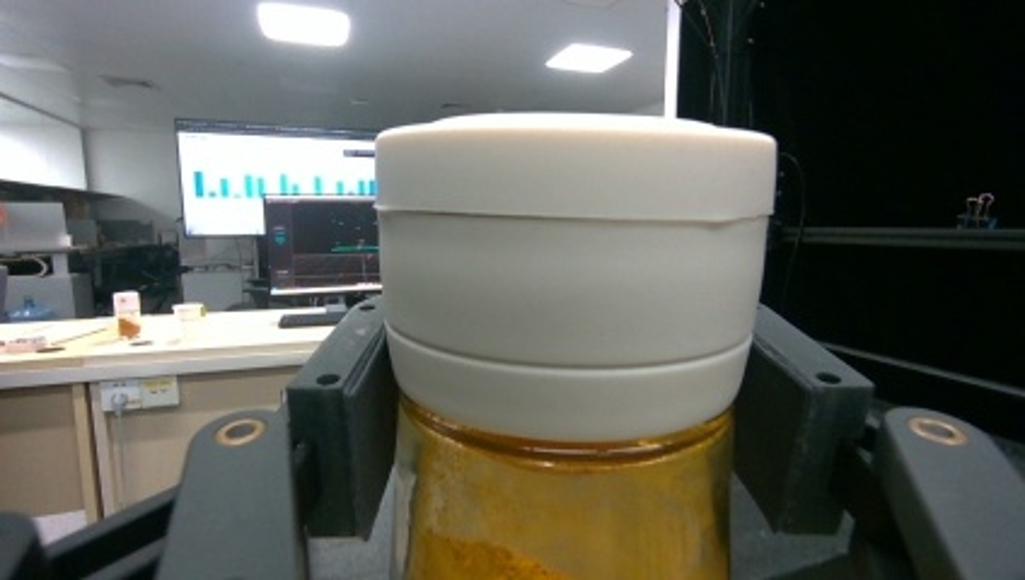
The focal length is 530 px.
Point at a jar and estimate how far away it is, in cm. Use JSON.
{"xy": [571, 223], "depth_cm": 5.7}
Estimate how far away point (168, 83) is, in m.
4.079
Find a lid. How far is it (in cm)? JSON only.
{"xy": [460, 163], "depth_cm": 5.8}
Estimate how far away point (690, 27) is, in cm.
116.8
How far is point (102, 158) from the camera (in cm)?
469.0
